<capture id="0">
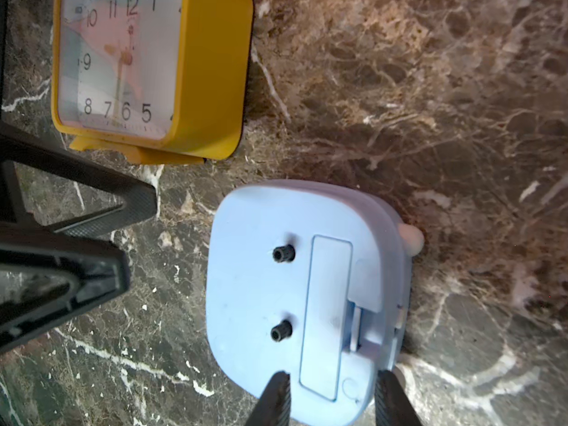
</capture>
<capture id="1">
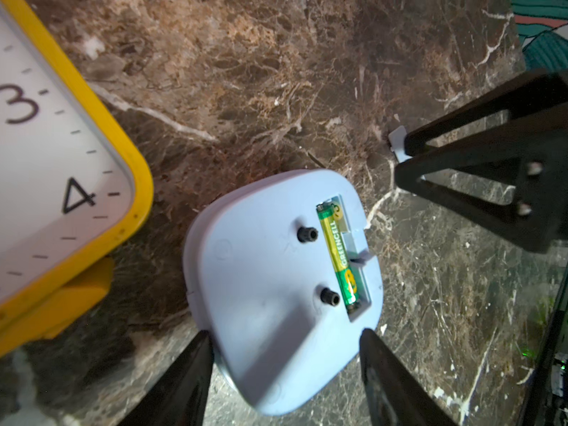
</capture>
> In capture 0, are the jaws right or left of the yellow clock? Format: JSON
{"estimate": "right"}
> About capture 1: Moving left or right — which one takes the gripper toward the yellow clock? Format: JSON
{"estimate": "left"}
